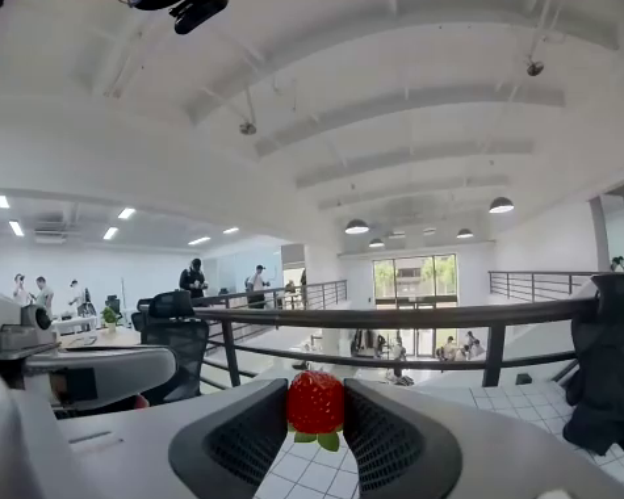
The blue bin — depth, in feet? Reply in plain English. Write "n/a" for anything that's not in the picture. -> n/a
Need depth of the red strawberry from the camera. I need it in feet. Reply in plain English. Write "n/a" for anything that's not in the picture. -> 0.3 feet from the camera.
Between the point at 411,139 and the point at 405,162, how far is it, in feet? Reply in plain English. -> Estimated: 1.7 feet.
